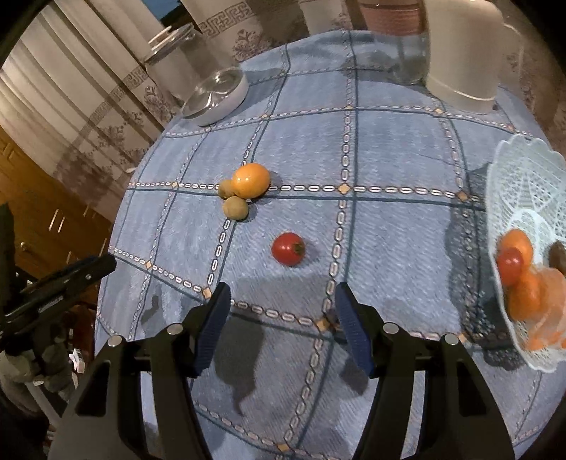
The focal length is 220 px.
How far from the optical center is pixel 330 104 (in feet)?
0.848

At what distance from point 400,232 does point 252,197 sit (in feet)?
0.499

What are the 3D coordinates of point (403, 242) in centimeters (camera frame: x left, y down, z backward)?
(-10.6, 0.9, -16.7)

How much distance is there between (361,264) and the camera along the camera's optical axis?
17.5cm

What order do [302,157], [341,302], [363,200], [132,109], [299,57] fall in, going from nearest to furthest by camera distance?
[341,302] < [363,200] < [302,157] < [299,57] < [132,109]

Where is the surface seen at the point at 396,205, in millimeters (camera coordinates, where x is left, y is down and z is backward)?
(-106, -25, -180)

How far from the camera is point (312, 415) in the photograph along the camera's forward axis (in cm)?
13.5

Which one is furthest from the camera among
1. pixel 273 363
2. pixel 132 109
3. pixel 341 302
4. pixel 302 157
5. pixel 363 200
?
pixel 132 109

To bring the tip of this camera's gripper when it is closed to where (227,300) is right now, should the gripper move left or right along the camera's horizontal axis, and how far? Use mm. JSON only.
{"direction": "left", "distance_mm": 30}

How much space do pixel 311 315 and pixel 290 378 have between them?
60 millimetres

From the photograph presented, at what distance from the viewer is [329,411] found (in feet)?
0.436

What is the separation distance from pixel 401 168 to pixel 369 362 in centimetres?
18.9

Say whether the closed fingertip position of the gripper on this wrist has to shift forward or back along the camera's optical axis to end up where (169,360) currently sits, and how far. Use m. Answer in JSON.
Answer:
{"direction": "back", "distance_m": 0.071}

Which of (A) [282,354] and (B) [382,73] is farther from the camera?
(B) [382,73]

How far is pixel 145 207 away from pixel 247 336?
275mm

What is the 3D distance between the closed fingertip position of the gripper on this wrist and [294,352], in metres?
0.078

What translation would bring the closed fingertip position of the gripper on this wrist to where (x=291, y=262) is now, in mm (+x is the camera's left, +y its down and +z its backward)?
(-8, -10, -58)

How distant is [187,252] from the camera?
0.253 meters

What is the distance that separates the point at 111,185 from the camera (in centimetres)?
112.1

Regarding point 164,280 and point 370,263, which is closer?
point 370,263

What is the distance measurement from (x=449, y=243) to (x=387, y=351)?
0.140 metres

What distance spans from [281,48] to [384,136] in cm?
30.1

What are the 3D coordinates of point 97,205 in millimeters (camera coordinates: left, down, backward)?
(1379, -197, -1202)

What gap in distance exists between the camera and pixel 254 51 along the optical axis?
1.259ft

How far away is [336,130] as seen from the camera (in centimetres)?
23.4

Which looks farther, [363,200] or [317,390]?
[363,200]

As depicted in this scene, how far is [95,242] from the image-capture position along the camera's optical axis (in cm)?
131.7
